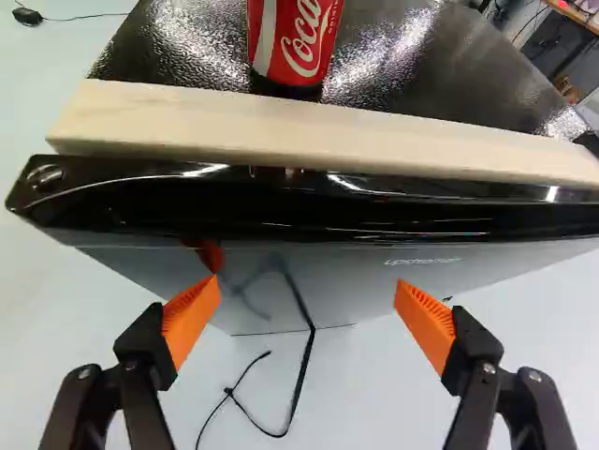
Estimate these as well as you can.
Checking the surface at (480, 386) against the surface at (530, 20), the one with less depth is the surface at (480, 386).
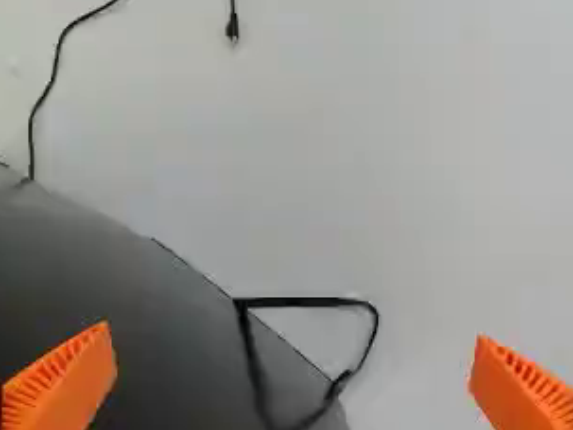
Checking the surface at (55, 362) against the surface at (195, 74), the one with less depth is the surface at (55, 362).
